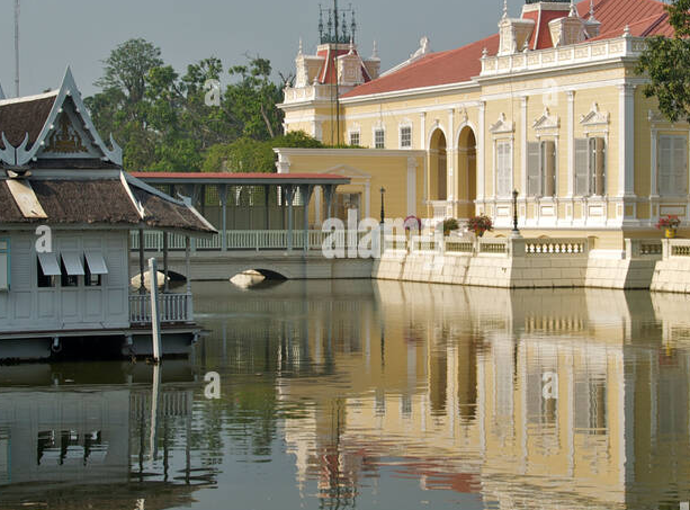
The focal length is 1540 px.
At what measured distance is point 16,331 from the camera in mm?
29165

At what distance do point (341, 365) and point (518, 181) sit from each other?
37.4m

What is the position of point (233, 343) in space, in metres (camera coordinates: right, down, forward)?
(-2.51, 2.01, 34.81)

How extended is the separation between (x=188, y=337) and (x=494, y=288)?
85.6 feet

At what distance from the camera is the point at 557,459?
737 inches

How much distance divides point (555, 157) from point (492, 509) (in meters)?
49.2

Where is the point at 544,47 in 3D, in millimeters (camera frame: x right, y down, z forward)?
(8640, -8975, 66923)

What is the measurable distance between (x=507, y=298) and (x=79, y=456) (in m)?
32.6

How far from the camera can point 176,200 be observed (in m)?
32.1

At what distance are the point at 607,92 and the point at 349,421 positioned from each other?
40.4 m

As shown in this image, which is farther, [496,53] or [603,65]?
[496,53]

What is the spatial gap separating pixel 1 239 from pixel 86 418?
7.84m

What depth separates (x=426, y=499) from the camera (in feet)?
54.0

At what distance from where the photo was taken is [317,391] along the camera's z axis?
25955mm

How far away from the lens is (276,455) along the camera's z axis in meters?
19.4

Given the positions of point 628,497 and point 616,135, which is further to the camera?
point 616,135

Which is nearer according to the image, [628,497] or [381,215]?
[628,497]

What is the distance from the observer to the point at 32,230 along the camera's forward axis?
96.1 ft

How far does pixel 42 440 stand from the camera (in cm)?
2028

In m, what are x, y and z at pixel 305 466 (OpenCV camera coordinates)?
(-0.47, 2.55, 18.52)

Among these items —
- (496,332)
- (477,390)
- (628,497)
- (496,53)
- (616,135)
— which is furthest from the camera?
(496,53)

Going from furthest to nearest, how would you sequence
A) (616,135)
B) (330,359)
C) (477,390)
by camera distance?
(616,135) > (330,359) > (477,390)

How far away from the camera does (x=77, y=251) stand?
97.6 feet
